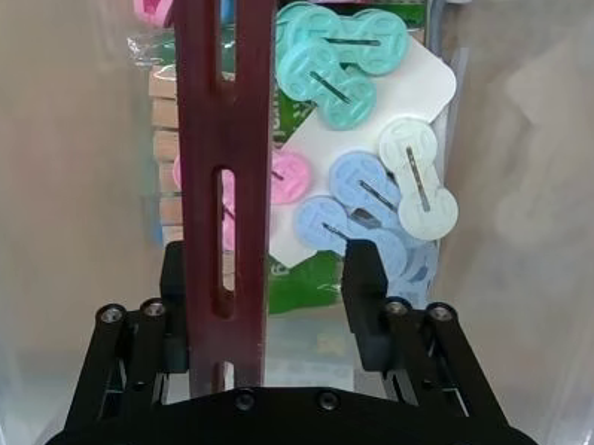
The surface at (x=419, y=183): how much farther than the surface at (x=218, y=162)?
0.129 metres
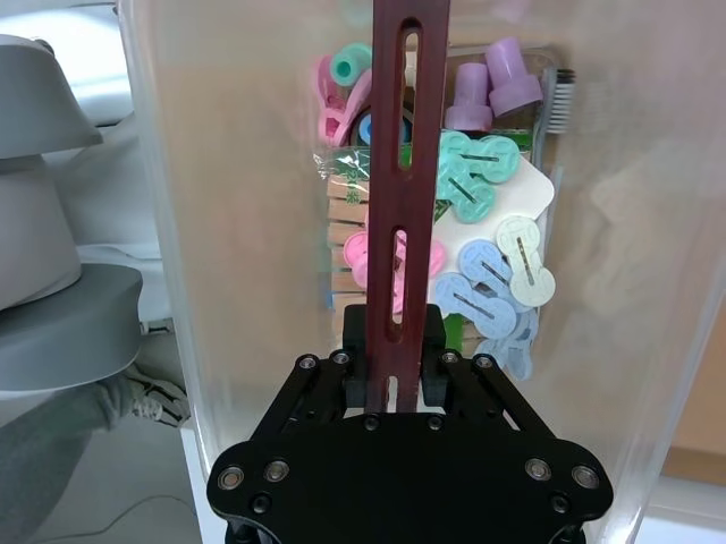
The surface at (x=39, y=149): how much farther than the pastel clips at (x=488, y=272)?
0.093 metres
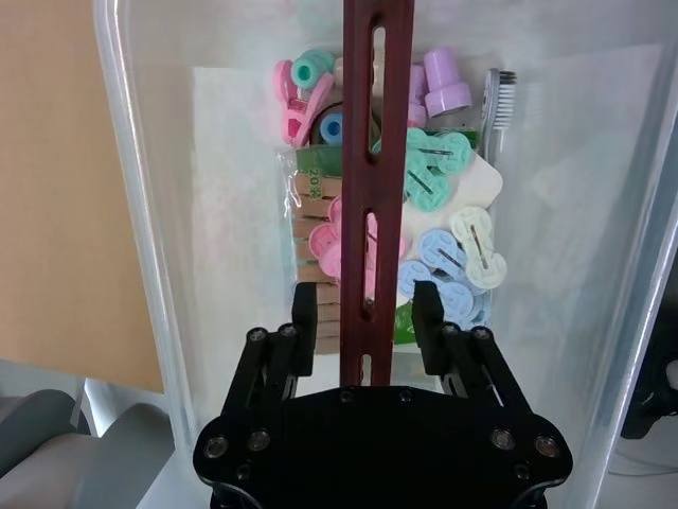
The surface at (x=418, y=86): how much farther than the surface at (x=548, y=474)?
0.154 metres
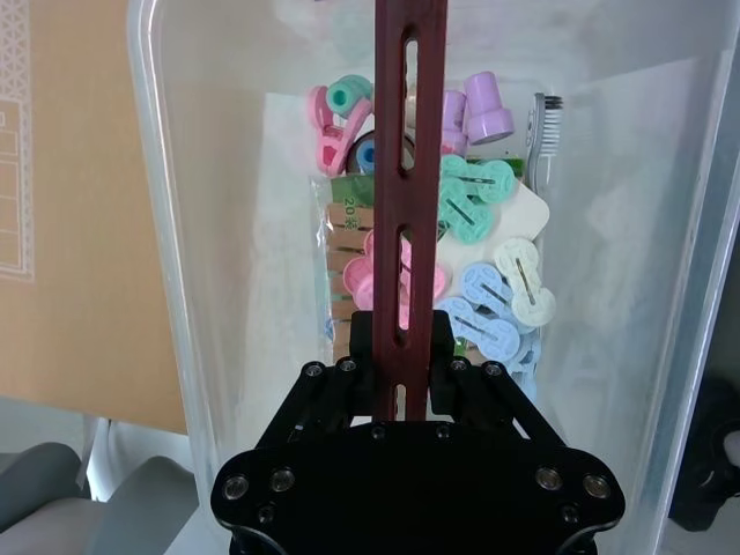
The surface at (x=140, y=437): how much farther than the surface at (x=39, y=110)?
0.205 metres
